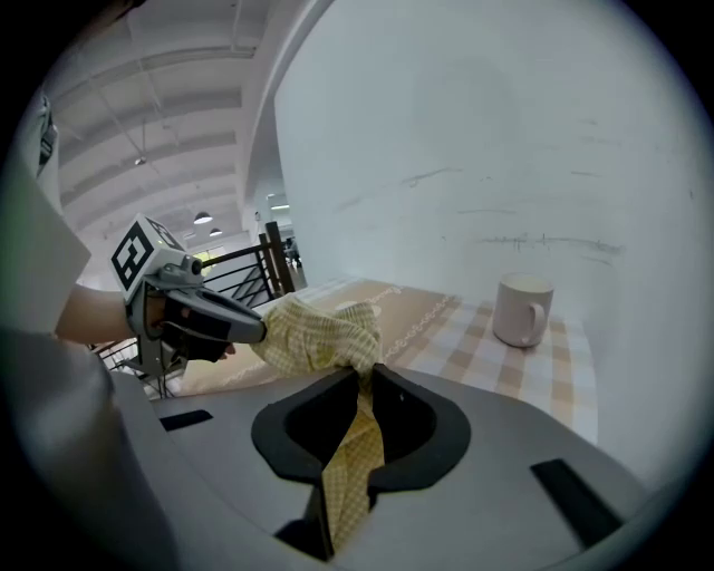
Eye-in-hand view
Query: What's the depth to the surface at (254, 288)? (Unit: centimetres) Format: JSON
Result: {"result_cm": 256.4}
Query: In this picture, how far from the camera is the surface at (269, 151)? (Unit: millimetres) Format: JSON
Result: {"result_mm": 1635}
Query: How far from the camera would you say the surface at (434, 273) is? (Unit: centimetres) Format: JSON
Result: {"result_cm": 40.7}
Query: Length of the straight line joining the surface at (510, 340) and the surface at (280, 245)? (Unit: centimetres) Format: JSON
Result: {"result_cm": 240.5}
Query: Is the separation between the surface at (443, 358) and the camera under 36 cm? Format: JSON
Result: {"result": true}
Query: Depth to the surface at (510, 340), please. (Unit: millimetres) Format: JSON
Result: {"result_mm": 193}
